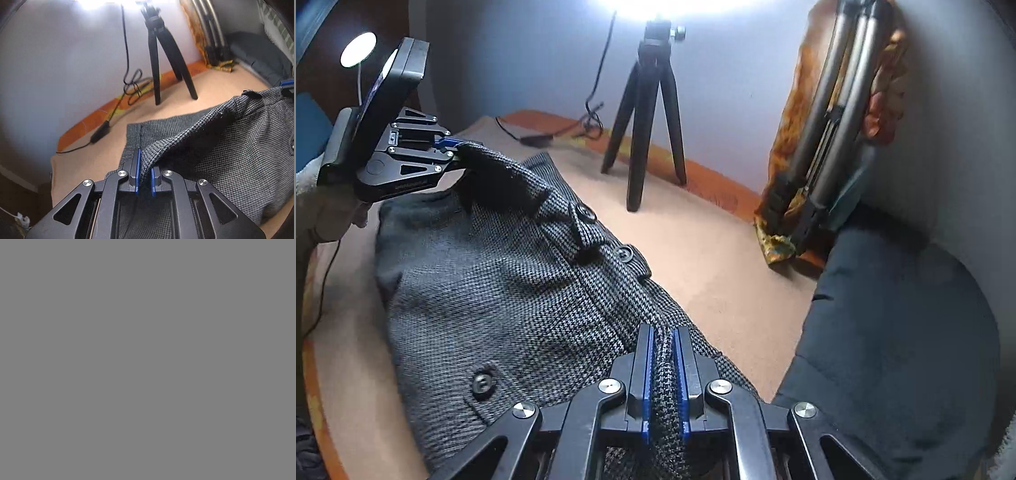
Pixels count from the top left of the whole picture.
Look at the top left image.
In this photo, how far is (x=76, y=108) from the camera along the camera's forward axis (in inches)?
11.51

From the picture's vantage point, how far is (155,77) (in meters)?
0.189

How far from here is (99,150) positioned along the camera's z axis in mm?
220

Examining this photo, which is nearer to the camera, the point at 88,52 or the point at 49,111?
the point at 88,52

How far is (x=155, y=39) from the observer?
0.138 meters

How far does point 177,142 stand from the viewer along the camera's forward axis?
10.9cm

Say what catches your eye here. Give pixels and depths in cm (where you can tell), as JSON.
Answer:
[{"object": "tan cloth-covered table", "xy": [88, 158], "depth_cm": 22.0}, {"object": "grey houndstooth pants", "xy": [239, 147]}, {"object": "black mini tripod", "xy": [172, 48]}]

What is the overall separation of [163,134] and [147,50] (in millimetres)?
213

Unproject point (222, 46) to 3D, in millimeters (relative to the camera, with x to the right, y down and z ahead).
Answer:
(208, -201, 186)

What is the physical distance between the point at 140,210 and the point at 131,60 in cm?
29.9

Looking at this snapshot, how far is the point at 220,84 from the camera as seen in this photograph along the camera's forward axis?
19.5 cm

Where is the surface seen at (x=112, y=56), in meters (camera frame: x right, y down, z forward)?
(-0.074, -0.156, 0.228)

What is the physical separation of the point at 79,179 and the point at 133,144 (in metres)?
0.160

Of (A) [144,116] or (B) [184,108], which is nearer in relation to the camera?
(B) [184,108]

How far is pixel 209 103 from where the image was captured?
0.183 meters

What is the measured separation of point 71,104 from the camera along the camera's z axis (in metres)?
0.277

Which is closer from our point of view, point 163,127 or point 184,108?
point 163,127

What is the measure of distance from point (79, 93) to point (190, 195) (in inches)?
12.61
